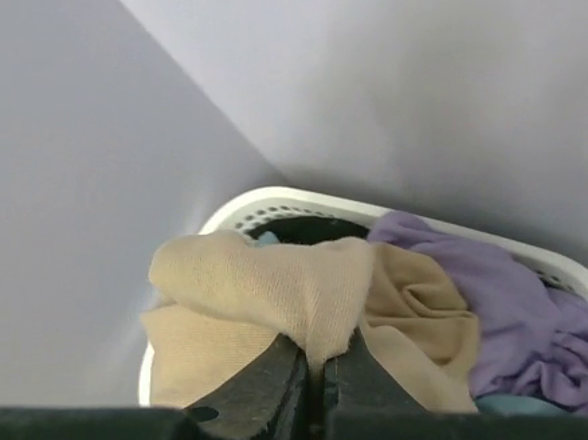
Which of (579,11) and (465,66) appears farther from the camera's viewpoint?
(465,66)

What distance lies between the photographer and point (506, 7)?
203 mm

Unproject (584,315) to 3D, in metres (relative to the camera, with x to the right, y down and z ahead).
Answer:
(0.200, 0.066, 0.343)

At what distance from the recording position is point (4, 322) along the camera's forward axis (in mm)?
352

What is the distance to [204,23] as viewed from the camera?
12.99 inches

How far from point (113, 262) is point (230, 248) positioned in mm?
309

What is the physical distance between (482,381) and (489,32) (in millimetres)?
220

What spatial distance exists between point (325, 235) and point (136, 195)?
15.9 cm

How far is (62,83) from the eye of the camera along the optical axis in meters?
0.340

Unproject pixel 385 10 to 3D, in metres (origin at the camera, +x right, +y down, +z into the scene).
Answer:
(0.042, -0.094, 0.240)

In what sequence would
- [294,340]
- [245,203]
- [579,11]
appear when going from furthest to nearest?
[245,203] > [579,11] > [294,340]

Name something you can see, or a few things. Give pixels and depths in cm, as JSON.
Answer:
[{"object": "tan cloth", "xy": [266, 290], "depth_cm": 11.8}]

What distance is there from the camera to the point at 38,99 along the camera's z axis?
0.331m

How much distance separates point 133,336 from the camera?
1.491ft

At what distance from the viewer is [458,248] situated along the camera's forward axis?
1.162 ft

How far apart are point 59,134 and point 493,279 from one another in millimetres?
292

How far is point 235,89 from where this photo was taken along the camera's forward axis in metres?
0.403

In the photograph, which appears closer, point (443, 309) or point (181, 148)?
point (443, 309)
